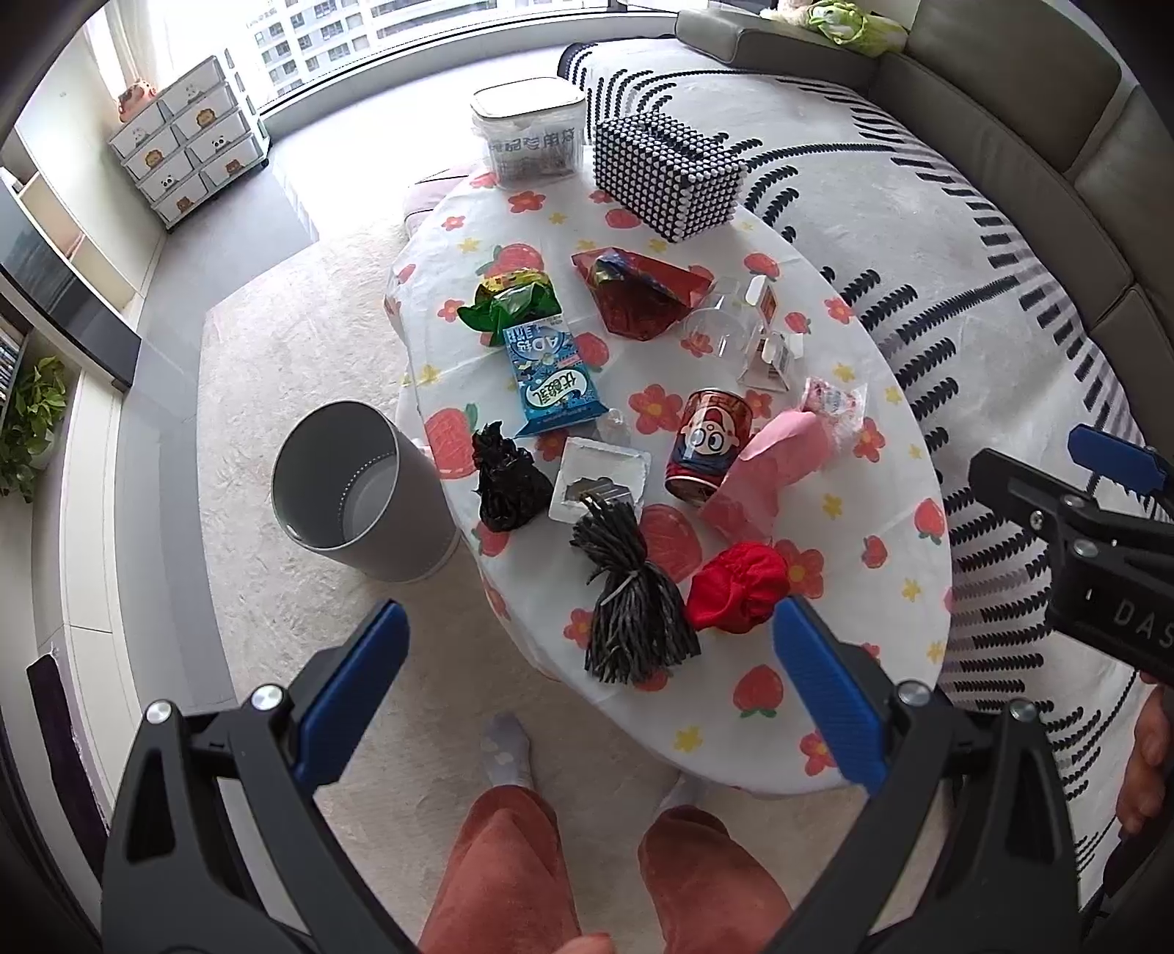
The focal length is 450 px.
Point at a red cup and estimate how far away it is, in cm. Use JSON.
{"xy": [708, 445], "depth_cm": 36.2}
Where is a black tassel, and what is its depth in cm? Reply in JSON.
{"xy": [631, 606], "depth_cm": 34.6}
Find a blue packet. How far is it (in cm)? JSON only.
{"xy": [552, 382], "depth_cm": 40.7}
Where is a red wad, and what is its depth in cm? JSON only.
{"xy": [737, 587], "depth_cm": 31.6}
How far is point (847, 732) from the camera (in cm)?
7.0
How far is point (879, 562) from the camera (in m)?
0.389
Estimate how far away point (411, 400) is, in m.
0.866
